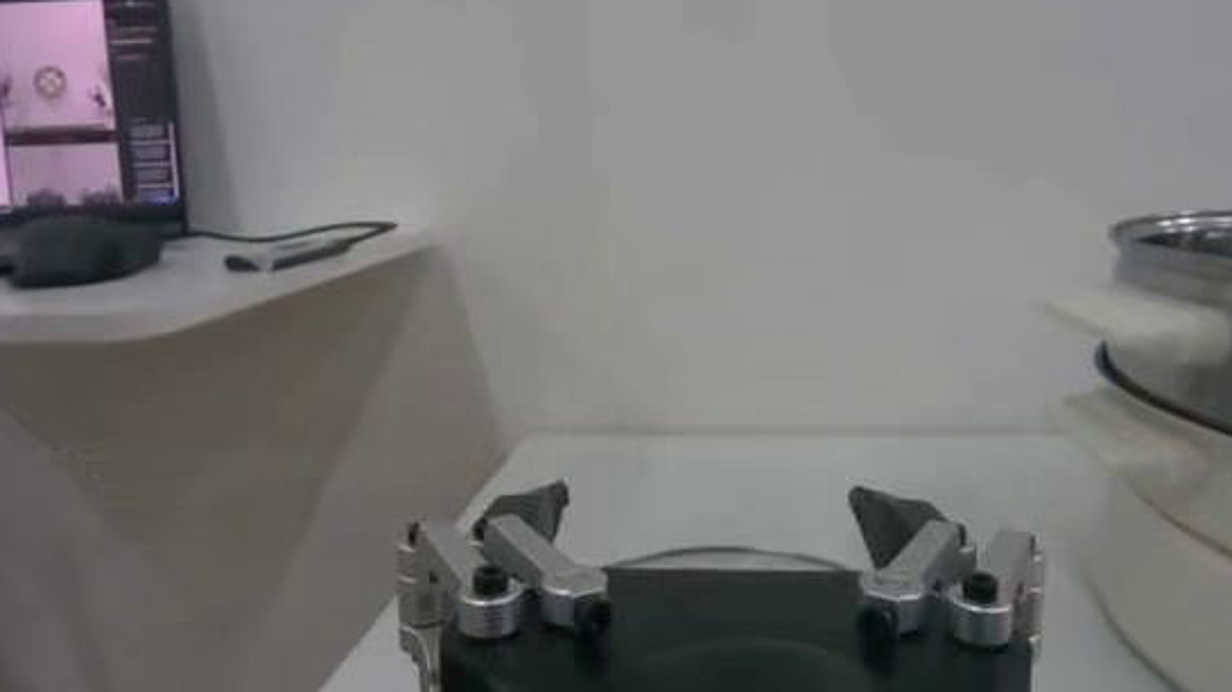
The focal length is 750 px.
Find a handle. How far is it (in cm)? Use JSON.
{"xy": [1167, 331], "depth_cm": 32.3}
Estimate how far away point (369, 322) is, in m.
0.738
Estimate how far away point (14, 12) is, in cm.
67.9
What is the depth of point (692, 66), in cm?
65.0
